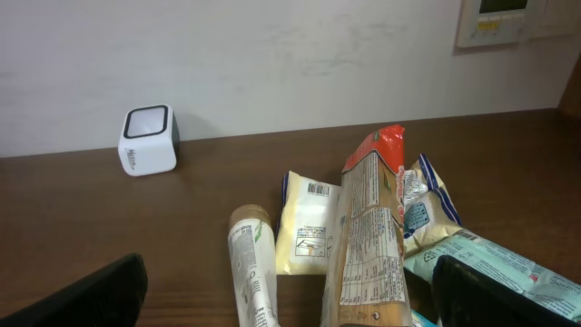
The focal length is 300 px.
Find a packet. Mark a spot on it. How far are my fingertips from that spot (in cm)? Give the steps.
Where the fingertips would meet: pixel (287, 270), depth ≈ 9.5 cm
Packet: pixel (310, 195), depth ≈ 34.1 cm
Ahead = object depth − fingertip depth = 34.1 − 9.5 = 24.6 cm
Right of the fingertips ≈ 2.6 cm
Down from the fingertips ≈ 0.4 cm
Distance = √(ahead² + right² + down²) = √(24.6² + 2.6² + 0.4²) = 24.7 cm
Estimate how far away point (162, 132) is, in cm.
51.2
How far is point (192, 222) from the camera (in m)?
0.393
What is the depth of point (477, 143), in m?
0.508
